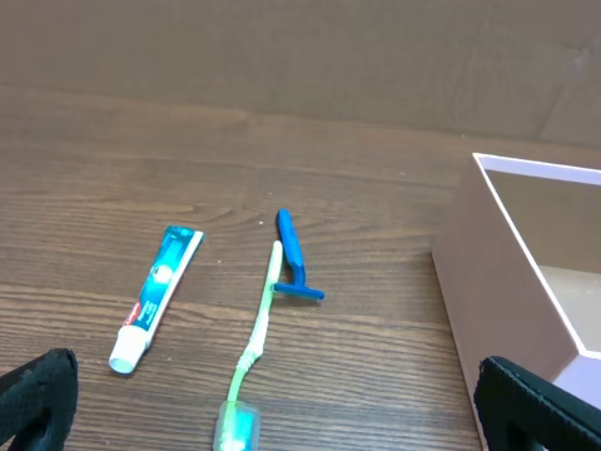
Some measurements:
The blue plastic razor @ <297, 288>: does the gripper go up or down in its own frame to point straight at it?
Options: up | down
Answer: down
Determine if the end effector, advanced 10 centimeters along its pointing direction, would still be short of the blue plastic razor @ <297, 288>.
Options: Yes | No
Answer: Yes
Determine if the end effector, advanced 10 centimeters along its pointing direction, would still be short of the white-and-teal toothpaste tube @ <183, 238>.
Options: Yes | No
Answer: Yes
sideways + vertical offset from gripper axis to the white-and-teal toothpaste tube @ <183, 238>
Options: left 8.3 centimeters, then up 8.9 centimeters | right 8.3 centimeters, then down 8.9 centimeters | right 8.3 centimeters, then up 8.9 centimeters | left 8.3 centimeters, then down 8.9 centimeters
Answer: left 8.3 centimeters, then down 8.9 centimeters
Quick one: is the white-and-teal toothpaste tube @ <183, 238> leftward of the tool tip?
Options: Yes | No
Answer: Yes
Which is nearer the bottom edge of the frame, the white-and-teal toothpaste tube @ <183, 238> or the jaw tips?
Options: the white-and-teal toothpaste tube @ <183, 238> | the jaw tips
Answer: the jaw tips
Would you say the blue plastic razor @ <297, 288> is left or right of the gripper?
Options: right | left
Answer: right
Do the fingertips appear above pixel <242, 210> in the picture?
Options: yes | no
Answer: no
